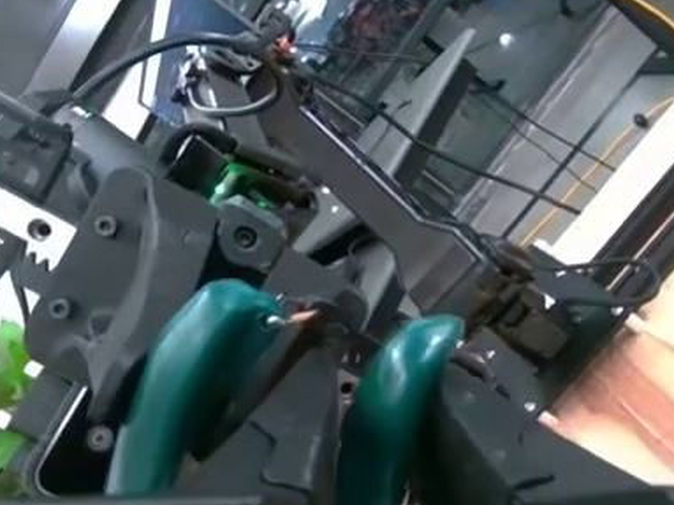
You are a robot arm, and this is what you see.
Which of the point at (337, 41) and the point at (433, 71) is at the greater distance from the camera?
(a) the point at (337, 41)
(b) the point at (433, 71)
(a)
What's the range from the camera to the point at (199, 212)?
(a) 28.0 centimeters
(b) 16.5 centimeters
(b)
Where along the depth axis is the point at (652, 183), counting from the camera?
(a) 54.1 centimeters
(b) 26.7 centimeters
(a)
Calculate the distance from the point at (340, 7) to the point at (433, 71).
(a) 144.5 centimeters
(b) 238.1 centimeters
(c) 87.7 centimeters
(b)
